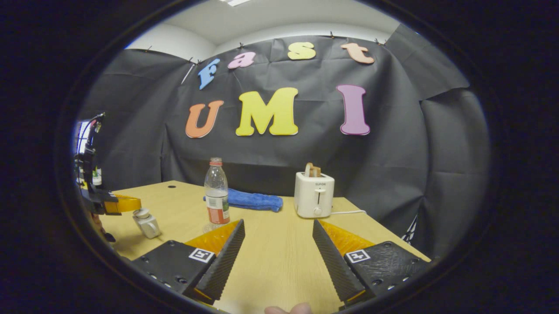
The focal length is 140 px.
range to pixel (324, 73) - 66.9 cm.
line length pixel (282, 255) to pixel (318, 251) - 8.6 cm.
line length pixel (250, 69) to pixel (236, 224) - 113.2 cm.
camera depth of pixel (236, 224) - 13.1 cm.
depth of pixel (202, 219) - 37.7 cm.
depth to pixel (392, 160) - 52.2 cm.
spatial distance pixel (324, 73) to pixel (202, 219) - 102.7 cm.
